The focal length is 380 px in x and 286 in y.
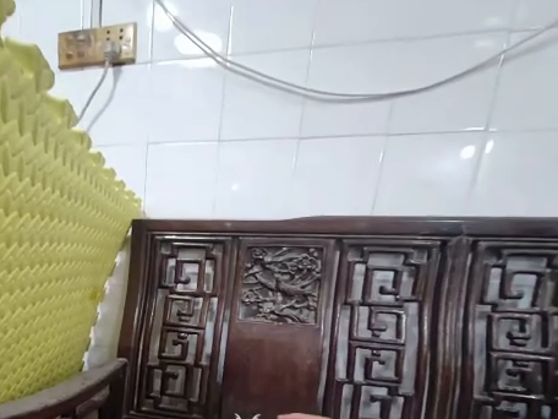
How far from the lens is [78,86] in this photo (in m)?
0.876

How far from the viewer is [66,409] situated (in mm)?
432

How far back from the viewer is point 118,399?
0.642 meters

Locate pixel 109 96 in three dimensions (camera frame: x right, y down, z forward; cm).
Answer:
(-35.9, -31.9, 88.1)

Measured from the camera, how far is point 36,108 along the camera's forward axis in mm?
260

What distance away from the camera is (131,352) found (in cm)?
69.9

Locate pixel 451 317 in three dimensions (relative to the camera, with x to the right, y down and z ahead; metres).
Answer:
(0.311, 0.265, 0.799)

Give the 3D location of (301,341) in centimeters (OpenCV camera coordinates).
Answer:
(5.6, 33.0, 74.7)

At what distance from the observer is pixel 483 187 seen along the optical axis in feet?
2.914

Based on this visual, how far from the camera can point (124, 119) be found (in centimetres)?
87.5

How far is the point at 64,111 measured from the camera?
12.65 inches

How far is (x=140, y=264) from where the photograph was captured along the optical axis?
2.575 ft

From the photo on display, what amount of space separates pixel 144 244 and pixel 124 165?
232mm
